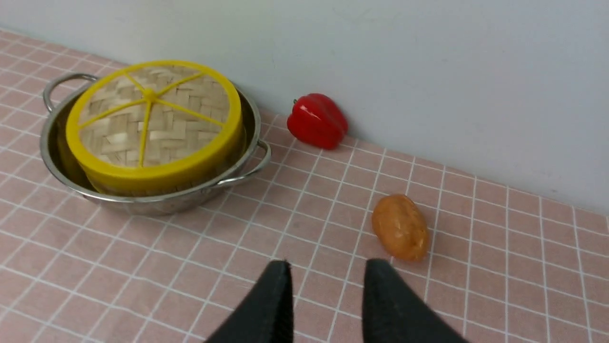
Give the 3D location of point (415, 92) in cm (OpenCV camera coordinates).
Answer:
(14.6, -12.5, 62.1)

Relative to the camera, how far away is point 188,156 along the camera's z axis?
1.715 ft

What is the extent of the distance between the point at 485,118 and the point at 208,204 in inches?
15.90

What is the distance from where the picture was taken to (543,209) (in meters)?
0.627

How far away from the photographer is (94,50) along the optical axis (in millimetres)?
793

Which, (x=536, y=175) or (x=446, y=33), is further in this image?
(x=536, y=175)

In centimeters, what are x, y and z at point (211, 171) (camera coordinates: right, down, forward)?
(-12.9, -1.0, 54.1)

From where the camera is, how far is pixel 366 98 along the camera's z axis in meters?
0.657

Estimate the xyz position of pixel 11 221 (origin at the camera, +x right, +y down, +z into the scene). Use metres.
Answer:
(-0.386, 0.054, 0.553)

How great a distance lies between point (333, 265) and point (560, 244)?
0.312m

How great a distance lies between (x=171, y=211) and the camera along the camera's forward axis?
554 millimetres

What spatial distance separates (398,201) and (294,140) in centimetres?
22.1

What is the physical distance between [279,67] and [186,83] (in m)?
0.152

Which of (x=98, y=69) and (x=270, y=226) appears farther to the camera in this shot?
(x=98, y=69)

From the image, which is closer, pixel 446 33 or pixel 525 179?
pixel 446 33

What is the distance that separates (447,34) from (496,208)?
25.4cm

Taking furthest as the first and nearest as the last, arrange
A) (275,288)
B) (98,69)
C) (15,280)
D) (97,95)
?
(98,69), (97,95), (15,280), (275,288)

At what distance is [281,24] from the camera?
620mm

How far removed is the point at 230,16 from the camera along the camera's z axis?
0.640 meters

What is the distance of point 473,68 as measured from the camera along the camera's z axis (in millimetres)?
566

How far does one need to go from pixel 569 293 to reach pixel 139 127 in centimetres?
56.9

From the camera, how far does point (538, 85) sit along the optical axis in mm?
550

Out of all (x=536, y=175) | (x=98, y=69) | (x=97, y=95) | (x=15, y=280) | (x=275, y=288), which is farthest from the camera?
(x=98, y=69)
